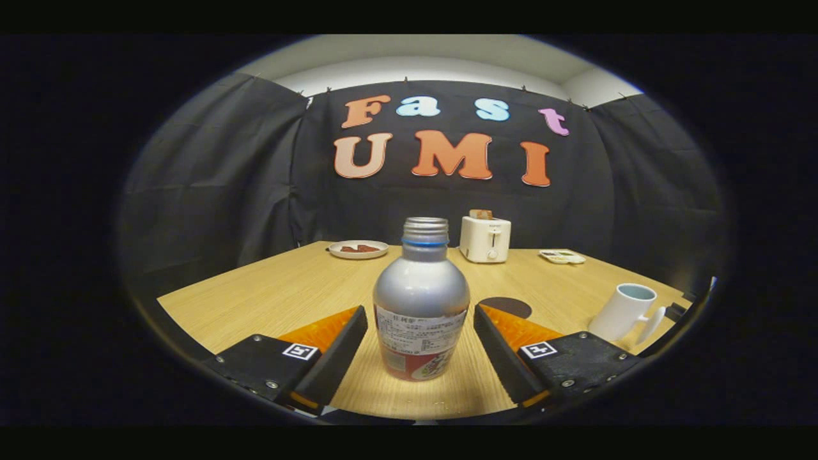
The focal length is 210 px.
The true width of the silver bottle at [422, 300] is 6.4 cm.
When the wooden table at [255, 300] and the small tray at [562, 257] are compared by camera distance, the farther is the small tray.
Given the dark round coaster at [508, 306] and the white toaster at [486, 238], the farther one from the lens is the white toaster.
